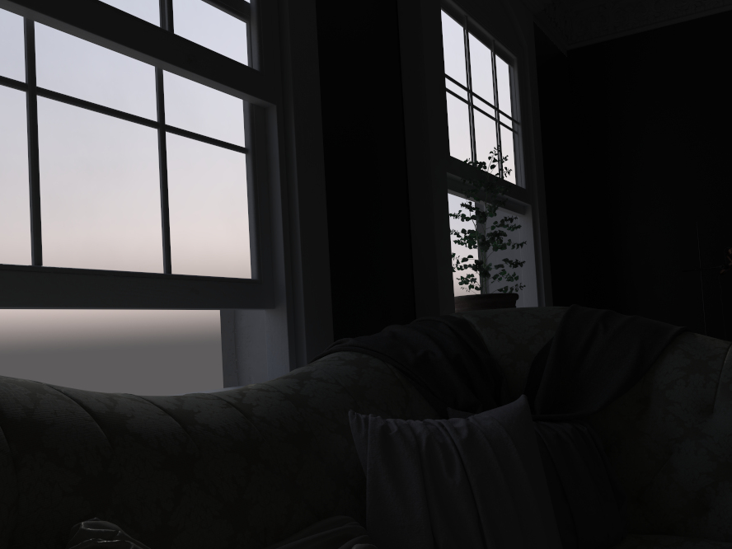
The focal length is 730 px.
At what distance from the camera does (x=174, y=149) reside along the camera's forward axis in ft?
7.49

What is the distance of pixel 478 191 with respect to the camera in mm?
4032

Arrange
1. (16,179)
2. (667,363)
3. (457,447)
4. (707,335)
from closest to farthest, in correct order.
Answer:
(457,447) < (16,179) < (667,363) < (707,335)

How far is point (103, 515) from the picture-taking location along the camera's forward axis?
111 centimetres

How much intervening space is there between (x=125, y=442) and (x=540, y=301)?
4069 millimetres

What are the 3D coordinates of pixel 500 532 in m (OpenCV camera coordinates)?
(0.30, 0.57, 1.59)

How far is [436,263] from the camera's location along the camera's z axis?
11.7 feet

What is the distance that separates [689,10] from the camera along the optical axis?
6011mm

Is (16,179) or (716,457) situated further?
(716,457)

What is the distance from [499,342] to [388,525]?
883mm

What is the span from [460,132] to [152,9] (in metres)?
2.23

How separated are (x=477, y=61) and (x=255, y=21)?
216cm

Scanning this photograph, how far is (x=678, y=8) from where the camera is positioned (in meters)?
6.05

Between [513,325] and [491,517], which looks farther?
[513,325]

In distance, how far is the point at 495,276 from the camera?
3.98 meters

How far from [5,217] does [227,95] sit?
3.15 feet

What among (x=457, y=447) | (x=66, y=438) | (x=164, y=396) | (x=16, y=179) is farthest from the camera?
(x=16, y=179)

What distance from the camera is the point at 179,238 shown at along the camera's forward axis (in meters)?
2.26

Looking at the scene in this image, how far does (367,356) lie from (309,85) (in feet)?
3.83

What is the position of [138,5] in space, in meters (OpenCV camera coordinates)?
(-0.65, -0.77, 2.15)

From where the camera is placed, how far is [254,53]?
2.58 meters

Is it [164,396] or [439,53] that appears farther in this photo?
[439,53]

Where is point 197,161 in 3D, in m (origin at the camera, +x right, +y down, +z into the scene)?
(-0.54, -0.36, 2.36)
